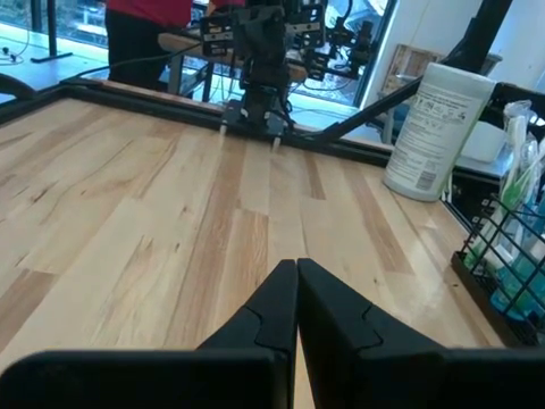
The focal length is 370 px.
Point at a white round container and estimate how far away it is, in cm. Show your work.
Location: (453, 91)
Endpoints: (407, 195), (463, 70)
Size in the image = √((463 - 407)² + (195 - 70)²) = 137 px
True size ≈ 21.1 cm
Distance = focal length · true size / size in the image = 370 · 21.1 / 137 = 57.0 cm
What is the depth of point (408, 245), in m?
0.489
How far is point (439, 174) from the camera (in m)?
0.614
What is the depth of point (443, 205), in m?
0.651
